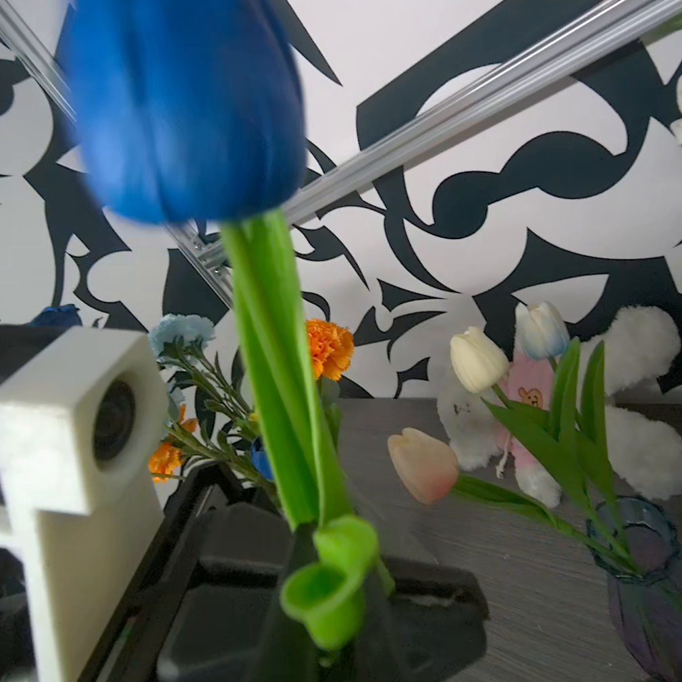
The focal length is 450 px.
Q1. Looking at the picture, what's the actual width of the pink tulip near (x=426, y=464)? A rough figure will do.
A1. 4cm

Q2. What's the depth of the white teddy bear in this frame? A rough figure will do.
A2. 47cm

